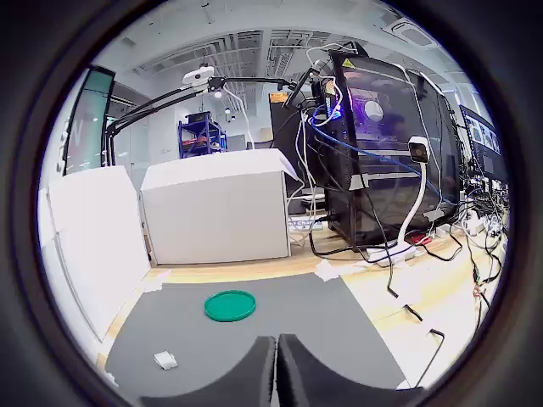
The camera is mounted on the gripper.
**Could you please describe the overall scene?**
This is a wide, fisheye-style view of an indoor workspace with a table in front and white panels around part of it. There is a large dark cabinet with many cables on the right, and a high ceiling with exposed fixtures above. Dark gripper fingers reach in from the bottom edge.

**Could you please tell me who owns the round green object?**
I'm sorry, but the photo doesn't show who owns it.

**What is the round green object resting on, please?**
On the grey mat.

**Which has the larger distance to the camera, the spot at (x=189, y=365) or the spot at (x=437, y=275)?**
the spot at (x=437, y=275)

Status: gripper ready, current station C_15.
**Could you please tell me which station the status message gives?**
The status message gives the station as C_15.

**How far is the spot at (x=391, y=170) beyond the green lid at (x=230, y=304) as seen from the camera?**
127 millimetres

